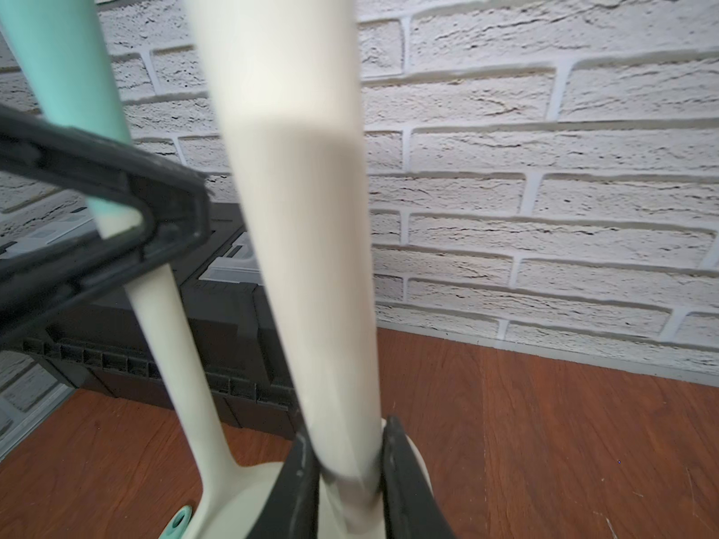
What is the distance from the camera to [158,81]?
375mm

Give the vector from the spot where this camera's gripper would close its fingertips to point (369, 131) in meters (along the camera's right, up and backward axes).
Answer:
(0.012, 0.191, -0.235)

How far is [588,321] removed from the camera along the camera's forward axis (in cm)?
38.7

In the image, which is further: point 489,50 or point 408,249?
point 408,249

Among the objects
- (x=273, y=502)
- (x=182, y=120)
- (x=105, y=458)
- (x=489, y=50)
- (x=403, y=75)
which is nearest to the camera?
(x=273, y=502)

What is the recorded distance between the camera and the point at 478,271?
0.396m

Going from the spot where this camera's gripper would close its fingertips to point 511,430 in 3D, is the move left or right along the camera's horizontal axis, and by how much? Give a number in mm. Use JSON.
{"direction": "right", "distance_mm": 163}

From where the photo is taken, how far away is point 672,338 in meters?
0.364

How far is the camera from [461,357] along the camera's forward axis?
40.4 centimetres

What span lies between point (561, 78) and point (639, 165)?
0.107m

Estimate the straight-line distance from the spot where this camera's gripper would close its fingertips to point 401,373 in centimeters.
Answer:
31.0

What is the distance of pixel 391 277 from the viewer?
438 millimetres

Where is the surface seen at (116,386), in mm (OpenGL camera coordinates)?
(-285, -128, -350)

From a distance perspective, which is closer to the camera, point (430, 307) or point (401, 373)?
point (401, 373)

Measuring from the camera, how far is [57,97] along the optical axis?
6.2 cm

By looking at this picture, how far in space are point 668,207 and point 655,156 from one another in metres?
0.053

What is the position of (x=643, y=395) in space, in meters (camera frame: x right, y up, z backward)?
(0.320, -0.133, -0.350)

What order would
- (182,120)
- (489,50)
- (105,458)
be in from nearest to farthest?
1. (489,50)
2. (105,458)
3. (182,120)

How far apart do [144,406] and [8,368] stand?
0.205 metres

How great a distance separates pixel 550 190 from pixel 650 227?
101mm

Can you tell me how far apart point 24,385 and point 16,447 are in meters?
0.103

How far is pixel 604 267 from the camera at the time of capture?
0.346 metres

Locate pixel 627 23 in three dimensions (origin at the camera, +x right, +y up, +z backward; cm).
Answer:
(20.4, 17.5, -23.2)

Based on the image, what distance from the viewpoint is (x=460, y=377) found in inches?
15.07

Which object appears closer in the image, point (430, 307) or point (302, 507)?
point (302, 507)

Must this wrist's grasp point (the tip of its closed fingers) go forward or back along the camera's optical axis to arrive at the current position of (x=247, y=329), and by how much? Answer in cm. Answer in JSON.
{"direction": "forward", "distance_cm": 13.4}

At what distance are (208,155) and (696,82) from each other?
506 mm
